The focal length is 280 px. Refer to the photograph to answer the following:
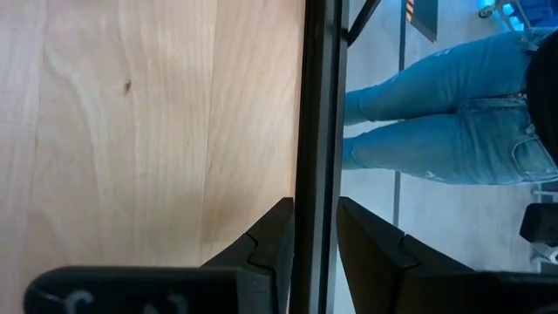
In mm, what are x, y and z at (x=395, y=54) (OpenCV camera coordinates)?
(675, -624, 1663)

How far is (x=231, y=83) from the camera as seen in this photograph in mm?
115

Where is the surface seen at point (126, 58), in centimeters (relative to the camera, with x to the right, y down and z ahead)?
(-4.9, -3.2, 8.8)

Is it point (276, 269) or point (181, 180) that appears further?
point (181, 180)

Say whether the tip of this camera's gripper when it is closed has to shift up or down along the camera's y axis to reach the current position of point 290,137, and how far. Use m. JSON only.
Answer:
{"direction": "up", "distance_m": 0.030}

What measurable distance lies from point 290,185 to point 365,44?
150.1 centimetres

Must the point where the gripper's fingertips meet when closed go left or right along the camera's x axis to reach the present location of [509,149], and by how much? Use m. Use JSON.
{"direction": "right", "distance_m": 0.448}

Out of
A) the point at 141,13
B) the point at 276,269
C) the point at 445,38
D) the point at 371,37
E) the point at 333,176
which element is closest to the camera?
the point at 276,269

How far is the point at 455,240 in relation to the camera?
220.2 cm

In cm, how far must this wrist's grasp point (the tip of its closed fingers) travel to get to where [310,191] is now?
2.9

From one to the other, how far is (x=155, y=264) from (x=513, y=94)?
71.1 cm

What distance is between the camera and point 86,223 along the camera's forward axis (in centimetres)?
8.2

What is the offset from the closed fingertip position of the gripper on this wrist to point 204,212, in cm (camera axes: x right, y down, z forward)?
(-4.0, 0.1, -0.2)

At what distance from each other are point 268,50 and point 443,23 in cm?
242.4

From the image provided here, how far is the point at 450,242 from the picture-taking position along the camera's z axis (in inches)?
84.05

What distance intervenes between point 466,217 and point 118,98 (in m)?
2.819

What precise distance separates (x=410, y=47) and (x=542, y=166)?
4.725 ft

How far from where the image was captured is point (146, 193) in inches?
3.67

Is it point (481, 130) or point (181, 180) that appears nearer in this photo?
point (181, 180)

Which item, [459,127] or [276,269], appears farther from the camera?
[459,127]

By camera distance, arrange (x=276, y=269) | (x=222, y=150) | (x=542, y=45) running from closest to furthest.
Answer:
(x=276, y=269) → (x=222, y=150) → (x=542, y=45)

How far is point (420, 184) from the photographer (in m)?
1.809

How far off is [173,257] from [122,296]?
69 mm

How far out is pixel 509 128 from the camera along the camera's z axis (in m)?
0.558

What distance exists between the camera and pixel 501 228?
300.3cm

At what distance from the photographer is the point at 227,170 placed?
114 mm

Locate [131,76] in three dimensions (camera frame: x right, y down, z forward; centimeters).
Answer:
(-4.8, -2.7, 8.9)
